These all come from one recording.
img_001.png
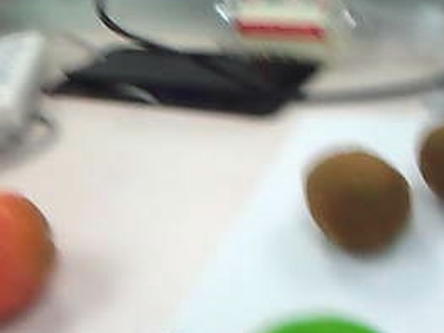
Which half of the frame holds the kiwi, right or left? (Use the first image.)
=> Right.
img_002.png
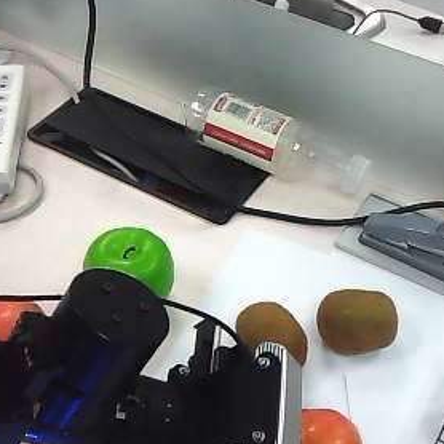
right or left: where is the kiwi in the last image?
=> Right.
